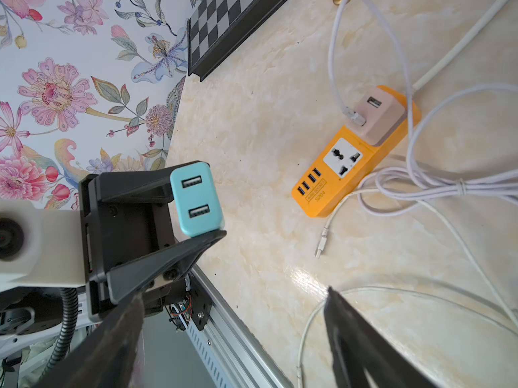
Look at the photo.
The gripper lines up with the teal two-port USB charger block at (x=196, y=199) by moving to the left.
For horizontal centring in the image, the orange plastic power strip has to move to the left.
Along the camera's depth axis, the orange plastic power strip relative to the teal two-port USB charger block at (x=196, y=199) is farther.
